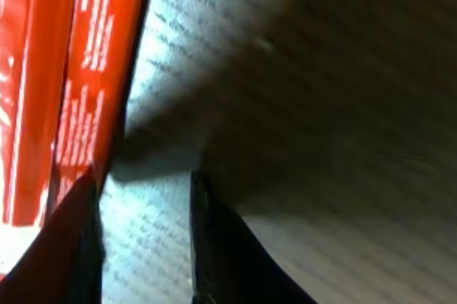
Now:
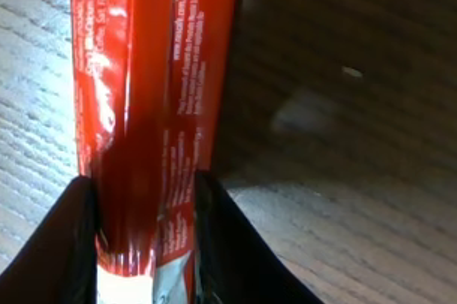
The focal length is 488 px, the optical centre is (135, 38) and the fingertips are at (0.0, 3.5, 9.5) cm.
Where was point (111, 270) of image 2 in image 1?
[1, 220]
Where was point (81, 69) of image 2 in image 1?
out of view
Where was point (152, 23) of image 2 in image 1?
out of view
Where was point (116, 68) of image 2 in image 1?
[17, 9]
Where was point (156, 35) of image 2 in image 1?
out of view
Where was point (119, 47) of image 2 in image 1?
out of view
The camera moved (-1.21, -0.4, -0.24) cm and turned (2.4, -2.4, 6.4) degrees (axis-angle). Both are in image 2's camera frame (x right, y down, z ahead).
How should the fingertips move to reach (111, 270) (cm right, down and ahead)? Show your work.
Same point in image 1: (1, 220)
Lens distortion: small
Without the rotation = (1, 220) rotated by (-2.4, 2.4, -6.4) degrees = (43, 255)
Disparity in x = 43 - 111 = -68 px
Pixels from centre = 43 - 135 = -92 px
Depth = (focal length * move right - pixels from centre * move ahead) / disparity = (488 * (-1.21) - (-92) * (-0.24)) / (-68) = (-590.48 - 22.08) / (-68) = -612.56 / (-68) = 9.0 cm
Right of the camera = (x - centre x) * depth / focal length = (111 - 135) * 9.0 / 488 = -0.4 cm
Down from the camera = (y - centre y) * depth / focal length = (270 - 38) * 9.0 / 488 = 4.3 cm
From the fingertips = (right, down, depth) - fingertips = (-0.4, 4.3, 9.0) - (0.0, 3.5, 9.5) = (-0.4, 0.8, -0.5) cm
Between the fingers? yes
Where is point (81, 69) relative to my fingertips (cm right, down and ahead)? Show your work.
Same point in image 1: out of view, so can't triangulate
Estimated depth ≈ 8.4 cm
Right of the camera = (x - centre x) * depth / focal length = (81 - 135) * 8.4 / 488 = -0.9 cm
Down from the camera = (y - centre y) * depth / focal length = (69 - 38) * 8.4 / 488 = 0.5 cm
From the fingertips = (right, down, depth) - fingertips = (-0.9, 0.5, 8.4) - (0.0, 3.5, 9.5) = (-0.9, -3.0, -1.1) cm
Between the fingers? no
